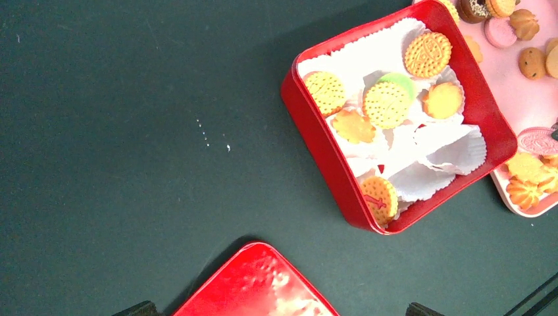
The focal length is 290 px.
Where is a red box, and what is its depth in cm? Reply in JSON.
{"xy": [487, 120], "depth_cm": 30.2}
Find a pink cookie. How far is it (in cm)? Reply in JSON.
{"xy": [499, 32], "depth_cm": 35.8}
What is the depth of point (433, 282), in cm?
31.4
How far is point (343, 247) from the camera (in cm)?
29.8
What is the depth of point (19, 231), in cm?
24.6
